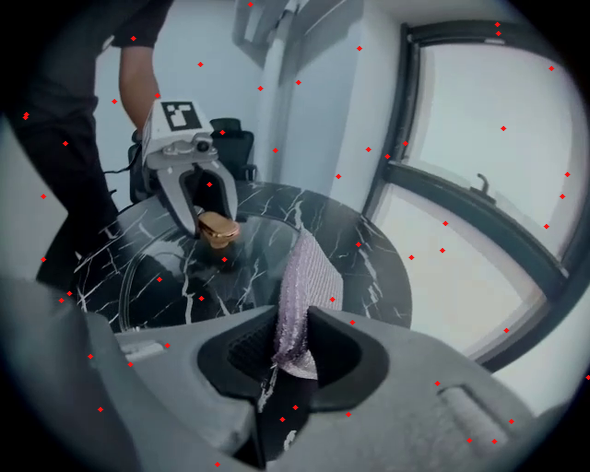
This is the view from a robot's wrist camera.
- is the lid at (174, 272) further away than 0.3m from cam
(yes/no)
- no
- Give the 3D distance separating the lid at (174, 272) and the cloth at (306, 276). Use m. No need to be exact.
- 0.18m
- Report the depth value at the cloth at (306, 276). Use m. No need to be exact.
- 0.12m
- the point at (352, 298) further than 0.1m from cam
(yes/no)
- yes
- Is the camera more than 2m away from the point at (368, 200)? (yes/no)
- no
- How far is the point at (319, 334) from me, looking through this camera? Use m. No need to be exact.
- 0.08m
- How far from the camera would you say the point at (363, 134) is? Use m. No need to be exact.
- 0.47m
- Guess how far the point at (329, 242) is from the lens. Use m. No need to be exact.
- 0.28m
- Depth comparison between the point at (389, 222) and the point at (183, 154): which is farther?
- the point at (389, 222)
